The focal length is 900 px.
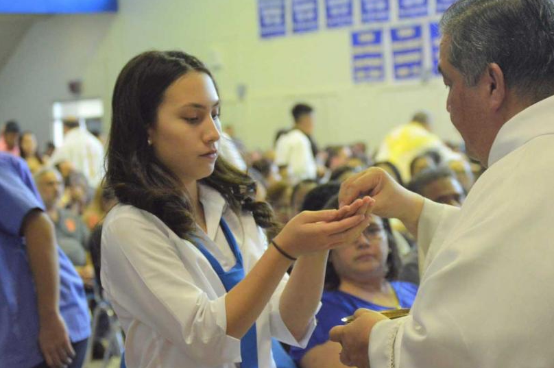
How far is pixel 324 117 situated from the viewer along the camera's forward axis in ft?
50.6

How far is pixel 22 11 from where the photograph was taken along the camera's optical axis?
51.5 ft

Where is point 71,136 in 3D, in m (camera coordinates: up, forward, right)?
(0.62, 11.76, -2.68)

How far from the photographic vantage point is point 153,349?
2.06m

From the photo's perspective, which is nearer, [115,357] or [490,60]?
[490,60]

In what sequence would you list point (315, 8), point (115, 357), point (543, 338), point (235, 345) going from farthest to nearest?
point (315, 8) → point (115, 357) → point (235, 345) → point (543, 338)

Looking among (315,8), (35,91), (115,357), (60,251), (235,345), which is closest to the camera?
(235,345)

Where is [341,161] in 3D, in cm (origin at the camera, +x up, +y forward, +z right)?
(25, 1003, 73)

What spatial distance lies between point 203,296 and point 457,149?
959 centimetres

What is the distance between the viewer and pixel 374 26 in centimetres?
1444

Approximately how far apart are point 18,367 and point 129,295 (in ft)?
3.53

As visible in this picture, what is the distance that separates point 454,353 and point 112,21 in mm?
17286

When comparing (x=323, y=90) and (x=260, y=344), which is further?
(x=323, y=90)

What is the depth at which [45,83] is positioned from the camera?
19.4 meters

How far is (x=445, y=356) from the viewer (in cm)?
168

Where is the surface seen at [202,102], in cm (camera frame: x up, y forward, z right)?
(20, 217, -18)

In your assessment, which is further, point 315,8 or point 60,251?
point 315,8

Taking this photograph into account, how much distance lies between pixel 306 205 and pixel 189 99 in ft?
5.57

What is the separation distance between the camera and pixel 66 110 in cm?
1917

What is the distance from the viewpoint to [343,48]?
49.4 feet

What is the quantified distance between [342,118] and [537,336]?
13622 millimetres

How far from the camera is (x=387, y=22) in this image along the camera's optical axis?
562 inches

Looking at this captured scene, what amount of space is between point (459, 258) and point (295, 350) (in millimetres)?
1552
